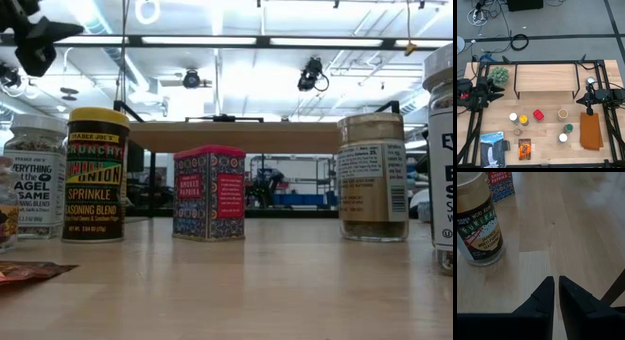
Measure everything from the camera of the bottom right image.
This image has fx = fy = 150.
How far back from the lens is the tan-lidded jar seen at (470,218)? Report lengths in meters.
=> Somewhere near 0.157 meters.
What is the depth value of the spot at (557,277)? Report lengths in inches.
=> 8.0 inches.
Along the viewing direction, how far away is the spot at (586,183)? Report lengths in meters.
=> Depth: 0.358 meters.
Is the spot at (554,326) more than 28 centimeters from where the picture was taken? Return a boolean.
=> False
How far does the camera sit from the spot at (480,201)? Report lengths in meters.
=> 0.152 meters.
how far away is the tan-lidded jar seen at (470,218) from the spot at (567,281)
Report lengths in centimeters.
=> Roughly 12.2 centimeters.
